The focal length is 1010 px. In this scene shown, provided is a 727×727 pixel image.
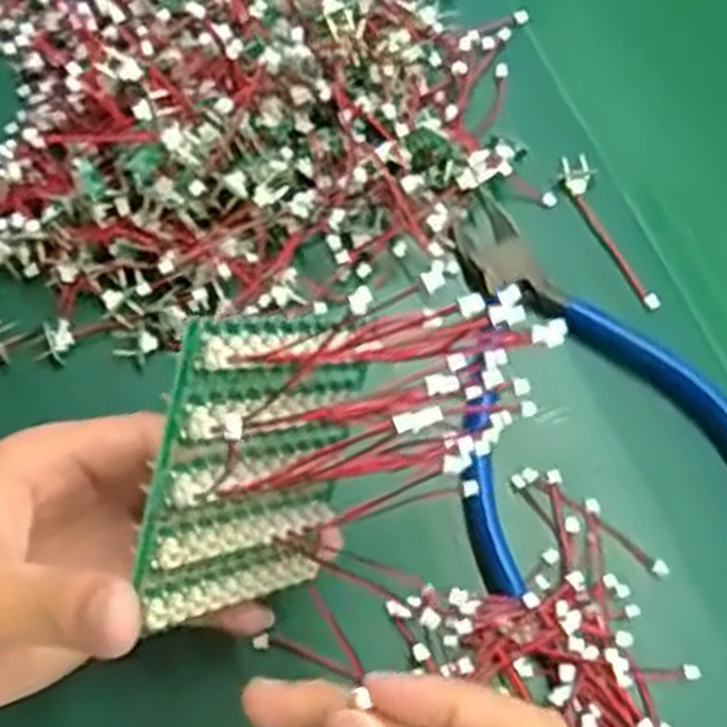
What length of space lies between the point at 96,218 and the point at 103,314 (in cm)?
3.5

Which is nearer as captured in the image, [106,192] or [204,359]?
[204,359]

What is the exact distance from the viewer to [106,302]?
37.6 centimetres

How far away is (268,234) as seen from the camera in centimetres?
38.5

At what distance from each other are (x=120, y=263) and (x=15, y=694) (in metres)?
0.162

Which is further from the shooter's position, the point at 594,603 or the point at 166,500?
the point at 594,603

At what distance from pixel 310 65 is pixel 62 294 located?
0.126 meters

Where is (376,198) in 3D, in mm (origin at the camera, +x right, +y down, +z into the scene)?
(4, -61, 395)

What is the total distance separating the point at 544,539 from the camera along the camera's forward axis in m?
0.353

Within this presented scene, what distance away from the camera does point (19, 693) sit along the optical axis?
0.998 ft

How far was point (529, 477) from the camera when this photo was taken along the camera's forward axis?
361 mm

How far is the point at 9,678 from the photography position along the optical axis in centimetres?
29.5

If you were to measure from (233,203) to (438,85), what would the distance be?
99 millimetres

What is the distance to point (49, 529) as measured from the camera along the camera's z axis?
30.2cm

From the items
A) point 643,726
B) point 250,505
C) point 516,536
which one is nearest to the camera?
point 250,505

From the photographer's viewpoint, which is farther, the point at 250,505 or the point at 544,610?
the point at 544,610

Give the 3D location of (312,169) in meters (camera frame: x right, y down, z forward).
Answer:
(-0.020, -0.072, 0.392)

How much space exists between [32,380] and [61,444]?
0.288ft

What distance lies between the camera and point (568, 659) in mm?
326

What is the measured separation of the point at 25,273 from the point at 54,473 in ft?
0.392

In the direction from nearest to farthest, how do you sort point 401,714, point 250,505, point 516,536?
point 401,714 → point 250,505 → point 516,536

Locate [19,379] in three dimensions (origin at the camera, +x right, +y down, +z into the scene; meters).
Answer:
(-0.129, 0.006, 0.367)

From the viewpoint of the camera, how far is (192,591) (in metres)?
0.267
